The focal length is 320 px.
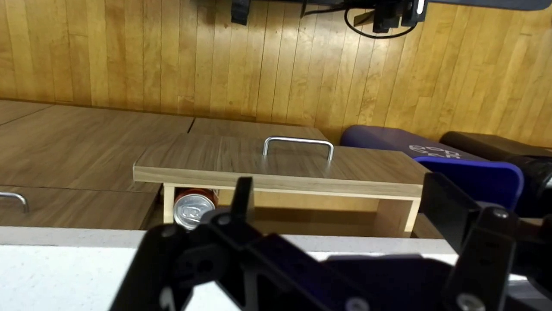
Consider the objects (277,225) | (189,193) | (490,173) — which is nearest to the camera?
(189,193)

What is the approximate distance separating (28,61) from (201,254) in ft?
3.98

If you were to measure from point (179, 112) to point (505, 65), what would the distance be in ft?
4.05

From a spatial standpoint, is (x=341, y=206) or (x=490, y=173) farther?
(x=490, y=173)

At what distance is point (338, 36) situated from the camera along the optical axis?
109.7 centimetres

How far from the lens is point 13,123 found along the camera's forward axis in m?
0.79

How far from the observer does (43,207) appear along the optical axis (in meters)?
0.47

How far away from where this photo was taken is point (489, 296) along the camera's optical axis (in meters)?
0.07

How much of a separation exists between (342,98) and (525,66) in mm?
730

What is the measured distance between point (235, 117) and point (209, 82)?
0.498ft

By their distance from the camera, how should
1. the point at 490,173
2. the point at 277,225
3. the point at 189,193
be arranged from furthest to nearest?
the point at 490,173, the point at 277,225, the point at 189,193

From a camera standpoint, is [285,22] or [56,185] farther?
[285,22]

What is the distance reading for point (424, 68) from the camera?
1175 millimetres

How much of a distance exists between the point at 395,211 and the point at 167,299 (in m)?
0.48

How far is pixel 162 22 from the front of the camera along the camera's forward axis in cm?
101.0

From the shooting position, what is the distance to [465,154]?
0.99 metres

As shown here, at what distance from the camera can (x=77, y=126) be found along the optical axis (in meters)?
0.83

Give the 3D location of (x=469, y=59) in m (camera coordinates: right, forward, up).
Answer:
(0.716, 1.185, 0.360)

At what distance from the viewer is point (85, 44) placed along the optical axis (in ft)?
3.29

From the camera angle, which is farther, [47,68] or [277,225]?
[47,68]

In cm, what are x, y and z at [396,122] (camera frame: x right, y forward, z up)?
(46.1, 123.5, 13.1)

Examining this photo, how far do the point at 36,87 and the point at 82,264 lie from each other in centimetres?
93.9

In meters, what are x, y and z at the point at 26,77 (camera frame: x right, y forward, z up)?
(-0.803, 1.014, 0.251)
